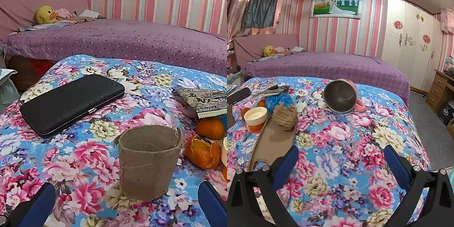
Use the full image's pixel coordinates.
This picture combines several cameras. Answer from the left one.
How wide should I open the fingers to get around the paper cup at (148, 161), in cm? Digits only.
4.4
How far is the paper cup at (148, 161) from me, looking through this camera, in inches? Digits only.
4.7
